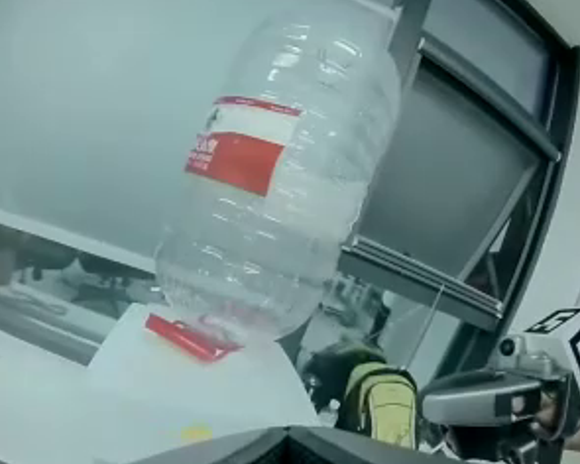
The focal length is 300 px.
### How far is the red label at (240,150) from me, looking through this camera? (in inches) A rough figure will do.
~13 inches

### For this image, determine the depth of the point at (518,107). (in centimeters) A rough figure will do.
~107 centimeters

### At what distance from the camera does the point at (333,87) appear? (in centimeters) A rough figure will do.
~34 centimeters

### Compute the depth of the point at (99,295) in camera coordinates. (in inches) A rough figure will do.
~38 inches

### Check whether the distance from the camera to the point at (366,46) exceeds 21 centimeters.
yes

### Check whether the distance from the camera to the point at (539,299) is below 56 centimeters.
no

